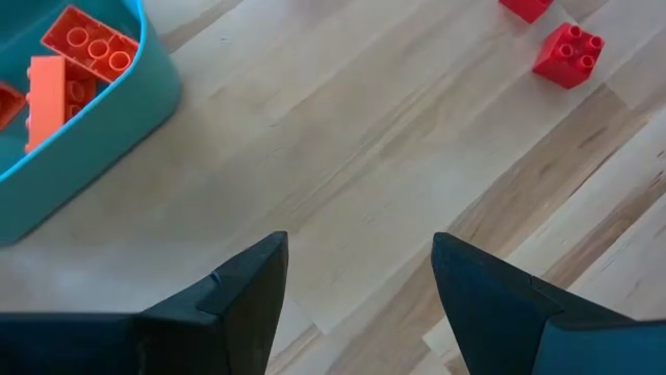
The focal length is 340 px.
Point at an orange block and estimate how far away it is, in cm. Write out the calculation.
Location: (94, 45)
Opposite edges: (79, 64), (103, 23)
Apparent size = √((103 − 79)² + (64 − 23)²) = 48 px
Physical size ≈ 3.2 cm
Depth = focal length × physical size / apparent size = 340 × 3.2 / 48 = 22.7 cm
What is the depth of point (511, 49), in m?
0.258
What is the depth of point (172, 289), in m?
0.231
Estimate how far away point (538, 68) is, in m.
0.251
